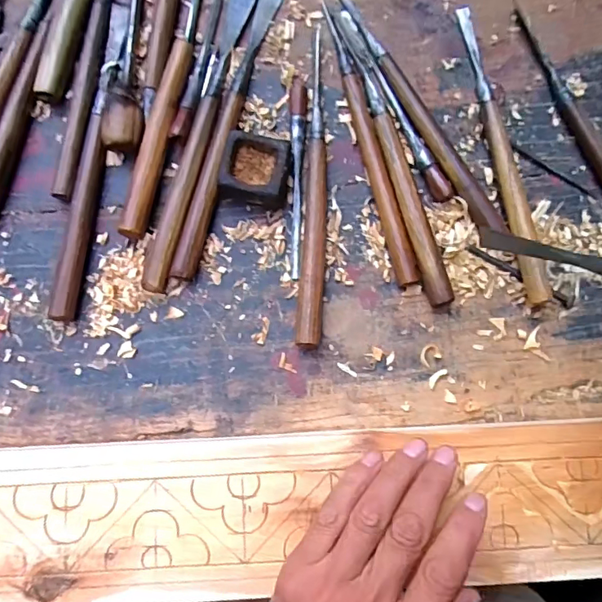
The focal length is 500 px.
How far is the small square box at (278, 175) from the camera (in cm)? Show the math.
Edge pixels: (221, 162), (288, 176)
Real span ≈ 5.1 cm
Span in pixels = √((288 − 221)² + (176 − 162)²) = 68 px
Distance from the camera = focal length × real span ÷ span in pixels = 500 × 5.1 ÷ 68 = 37.5 cm
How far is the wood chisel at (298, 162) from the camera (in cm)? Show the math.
Edge pixels: (298, 77), (298, 279)
Real span ≈ 15.5 cm
Span in pixels = 279 − 77 = 202 px
Distance from the camera = focal length × real span ÷ span in pixels = 500 × 15.5 ÷ 202 = 38.4 cm
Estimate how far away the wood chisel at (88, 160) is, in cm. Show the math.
Edge pixels: (127, 0), (59, 321)
Real span ≈ 24.9 cm
Span in pixels = √((127 − 59)² + (321 − 0)²) = 328 px
Distance from the camera = focal length × real span ÷ span in pixels = 500 × 24.9 ÷ 328 = 38.0 cm
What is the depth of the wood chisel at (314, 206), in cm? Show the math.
Edge pixels: (320, 26), (300, 347)
Real span ≈ 24.3 cm
Span in pixels = √((320 − 300)² + (347 − 26)²) = 322 px
Distance from the camera = focal length × real span ÷ span in pixels = 500 × 24.3 ÷ 322 = 37.7 cm
